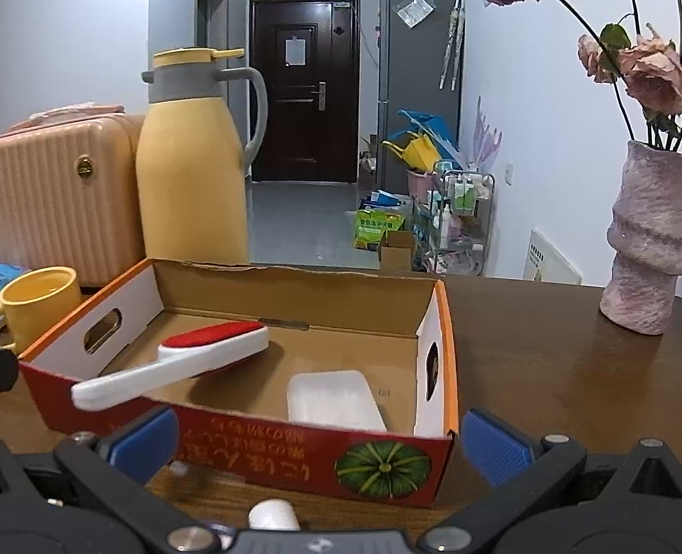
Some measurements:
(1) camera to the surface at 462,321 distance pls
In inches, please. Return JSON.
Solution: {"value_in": 20.0}
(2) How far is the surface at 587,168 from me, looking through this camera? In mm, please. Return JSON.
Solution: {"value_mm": 1059}
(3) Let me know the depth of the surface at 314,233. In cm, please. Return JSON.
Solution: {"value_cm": 331.1}
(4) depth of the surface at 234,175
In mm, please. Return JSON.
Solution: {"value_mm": 515}
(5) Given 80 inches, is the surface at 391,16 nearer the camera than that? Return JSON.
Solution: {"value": false}
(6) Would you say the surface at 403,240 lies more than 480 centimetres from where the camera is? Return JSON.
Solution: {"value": false}
